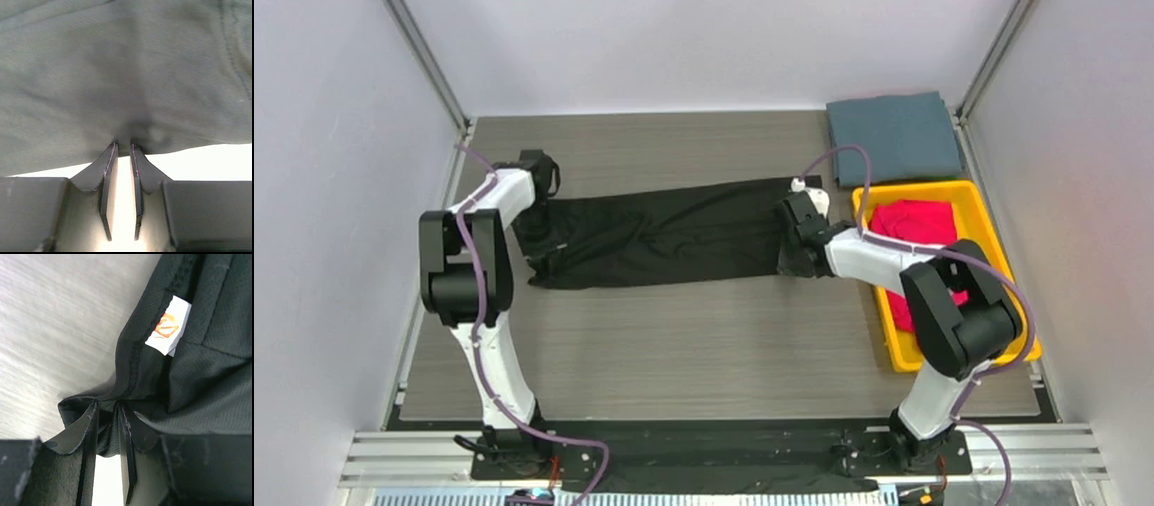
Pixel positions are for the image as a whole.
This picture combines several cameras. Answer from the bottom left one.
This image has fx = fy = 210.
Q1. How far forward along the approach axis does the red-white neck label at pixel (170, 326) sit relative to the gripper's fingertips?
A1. 1.1cm in the pointing direction.

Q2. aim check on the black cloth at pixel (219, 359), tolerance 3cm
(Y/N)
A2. N.

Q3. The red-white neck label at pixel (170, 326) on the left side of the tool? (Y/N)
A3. N.

